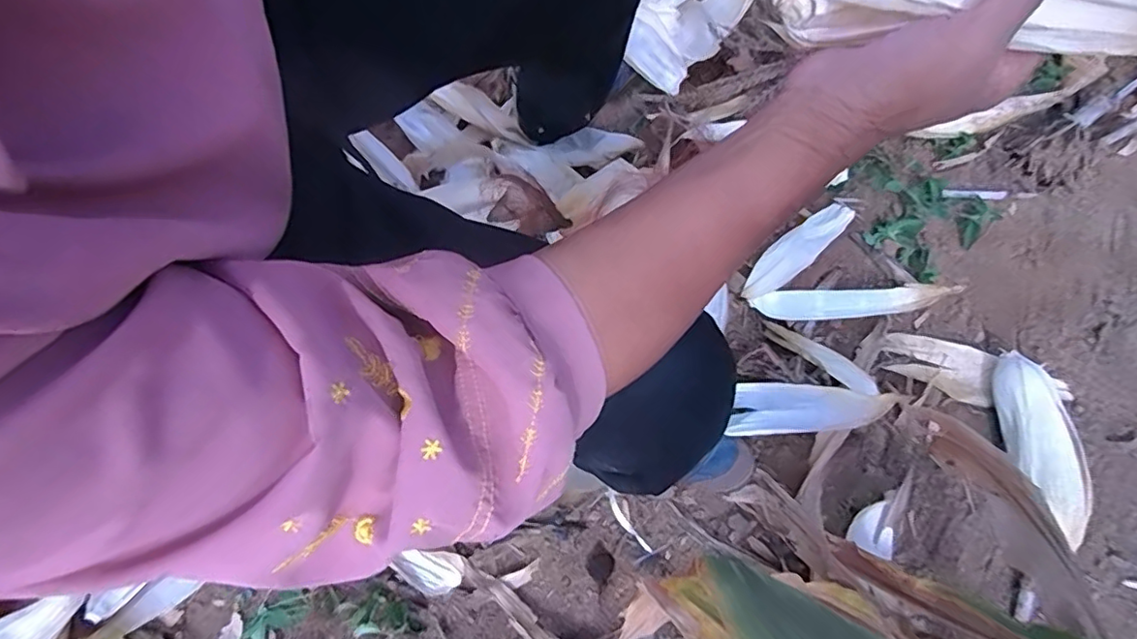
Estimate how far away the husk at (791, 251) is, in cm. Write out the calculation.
Endpoints: (740, 295), (851, 208)
Physical span ≈ 19.1 cm
Span in the image = √((851 − 740)² + (295 − 208)²) = 141 px
Focal length ≈ 580 px
Distance = focal length × physical span / span in the image = 580 × 19.1 / 141 = 78.6 cm
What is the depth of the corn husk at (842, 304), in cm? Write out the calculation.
Endpoints: (748, 302), (962, 291)
Physical span ≈ 27.7 cm
Span in the image = √((962 − 748)² + (302 − 291)²) = 214 px
Distance = focal length × physical span / span in the image = 580 × 27.7 / 214 = 75.1 cm
